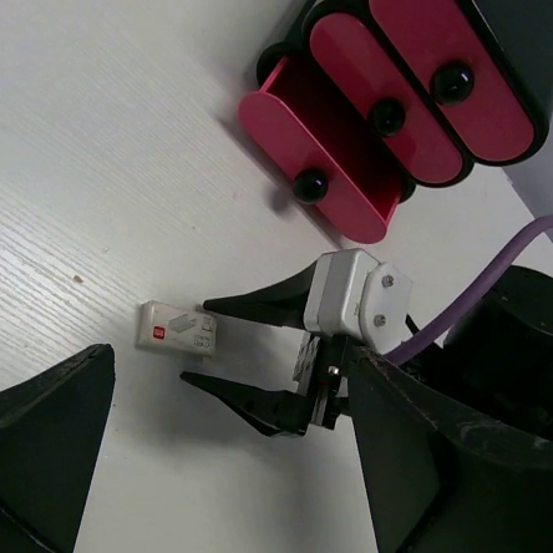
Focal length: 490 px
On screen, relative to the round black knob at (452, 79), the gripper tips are lower.
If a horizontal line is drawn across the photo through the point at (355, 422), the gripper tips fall above it.
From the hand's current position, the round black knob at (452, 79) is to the right.
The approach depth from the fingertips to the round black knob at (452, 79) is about 25.7 cm.
